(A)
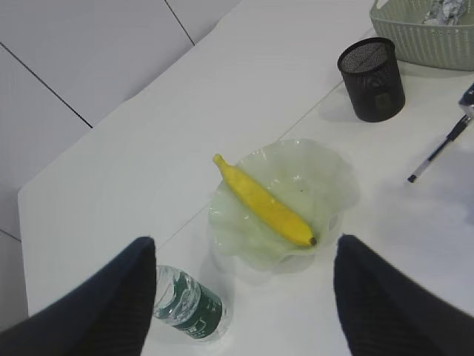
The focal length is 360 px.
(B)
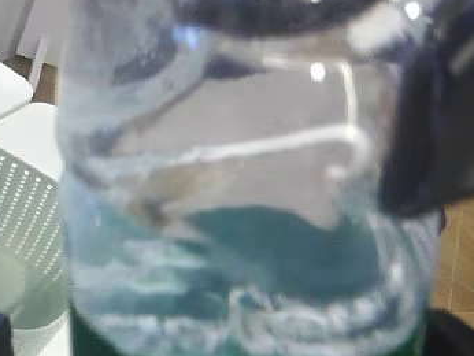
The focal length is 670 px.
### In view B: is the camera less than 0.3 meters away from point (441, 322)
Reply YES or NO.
YES.

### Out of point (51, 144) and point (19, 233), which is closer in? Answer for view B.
Point (19, 233).

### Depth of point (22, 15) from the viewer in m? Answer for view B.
Approximately 1.884 meters.

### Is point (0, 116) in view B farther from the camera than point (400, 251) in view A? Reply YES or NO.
YES.

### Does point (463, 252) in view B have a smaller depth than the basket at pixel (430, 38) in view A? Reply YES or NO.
NO.

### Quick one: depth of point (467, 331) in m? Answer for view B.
Approximately 0.107 meters.

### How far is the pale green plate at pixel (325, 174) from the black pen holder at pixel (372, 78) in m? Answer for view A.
Approximately 0.157 meters.

